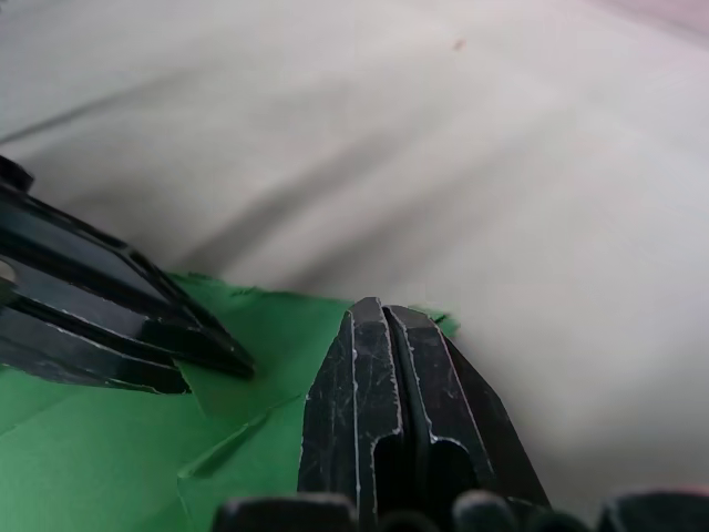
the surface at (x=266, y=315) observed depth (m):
0.11
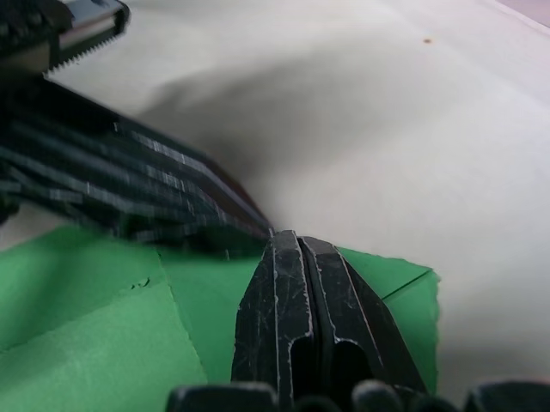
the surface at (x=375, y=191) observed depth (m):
0.12
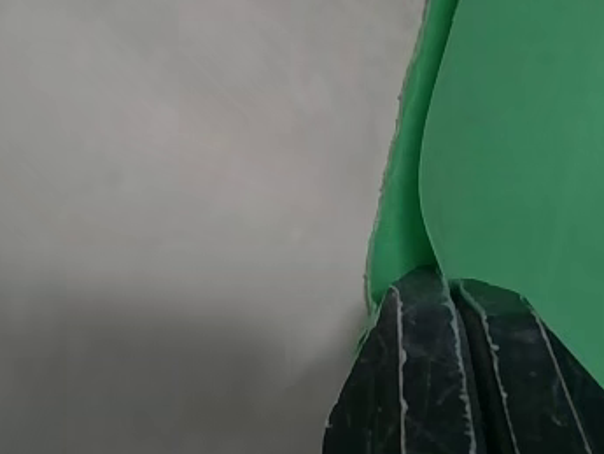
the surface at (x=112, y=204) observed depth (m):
0.09
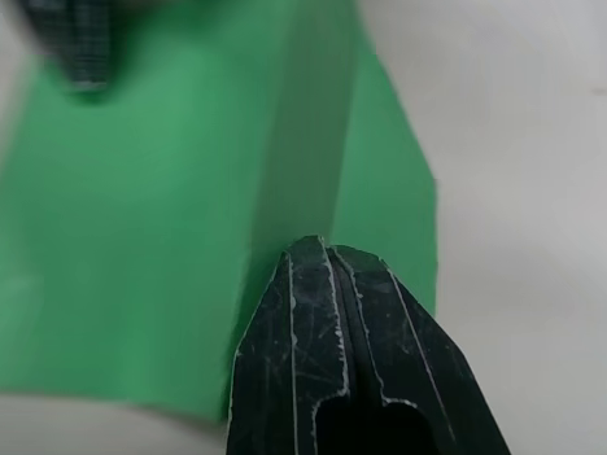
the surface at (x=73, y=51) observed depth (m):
0.10
